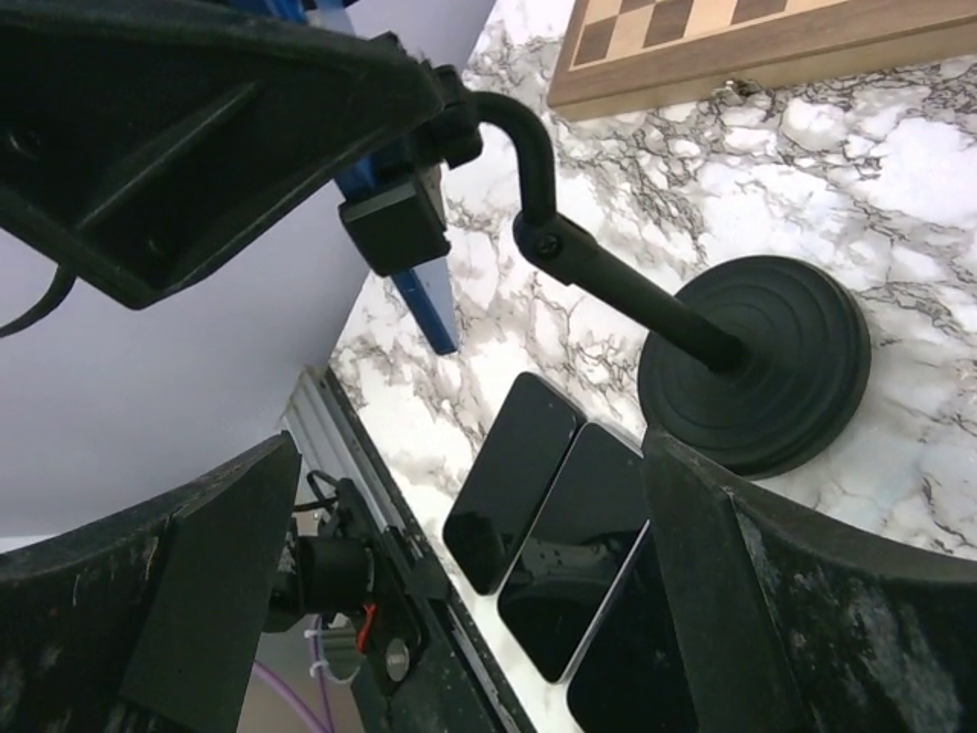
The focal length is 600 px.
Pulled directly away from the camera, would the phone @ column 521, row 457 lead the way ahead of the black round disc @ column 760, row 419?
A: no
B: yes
B
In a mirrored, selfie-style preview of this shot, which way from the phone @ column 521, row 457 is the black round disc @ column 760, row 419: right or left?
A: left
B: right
A
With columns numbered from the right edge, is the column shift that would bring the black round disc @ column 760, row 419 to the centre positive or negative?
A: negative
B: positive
B
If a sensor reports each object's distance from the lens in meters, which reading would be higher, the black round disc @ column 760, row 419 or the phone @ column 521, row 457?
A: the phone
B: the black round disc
A
